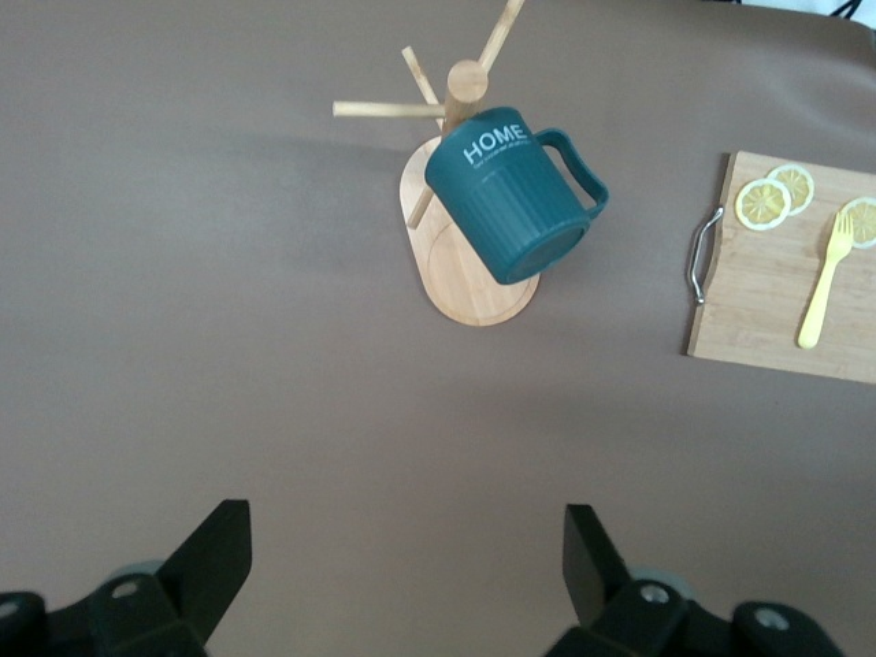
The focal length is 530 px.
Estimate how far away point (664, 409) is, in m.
0.646
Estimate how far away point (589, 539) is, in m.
0.129
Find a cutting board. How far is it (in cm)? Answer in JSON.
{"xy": [761, 277], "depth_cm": 61.1}
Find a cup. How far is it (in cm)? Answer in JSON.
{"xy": [490, 171], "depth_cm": 34.2}
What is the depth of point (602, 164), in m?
0.605
